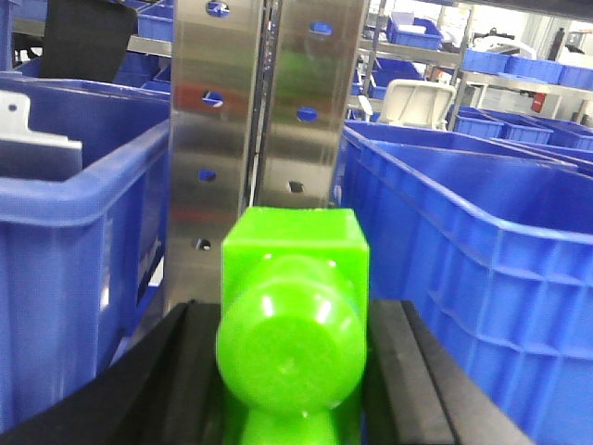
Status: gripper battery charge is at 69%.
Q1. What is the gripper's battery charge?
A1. The gripper's battery charge is 69%.

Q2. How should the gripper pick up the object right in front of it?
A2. Center it, then close gently on both sides.

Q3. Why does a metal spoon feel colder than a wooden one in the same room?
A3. Metal conducts heat away from your hand faster than wood does.

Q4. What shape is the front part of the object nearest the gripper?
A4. Its front part is rounded, with a circular outline.

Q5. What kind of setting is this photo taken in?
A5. It looks like a storage or work area with large blue plastic bins and a perforated metal post.

Q6. Work out how far the bright green block seen at (295, 243) is from the camera's viewpoint. I need it in inches.
A6. The depth is 3.8 inches.

Q7. In terms of distance from the camera, does the spot at pixel (30, 244) exceed the spot at pixel (216, 114)? True or false?
A7. false

